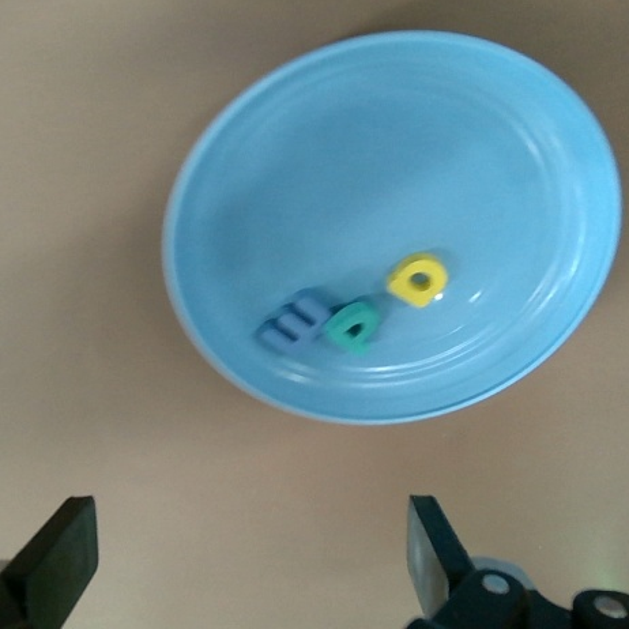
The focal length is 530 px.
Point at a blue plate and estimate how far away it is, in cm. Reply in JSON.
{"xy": [528, 125], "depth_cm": 21.1}
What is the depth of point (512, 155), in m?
0.221
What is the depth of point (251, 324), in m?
0.271
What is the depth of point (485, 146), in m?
0.220
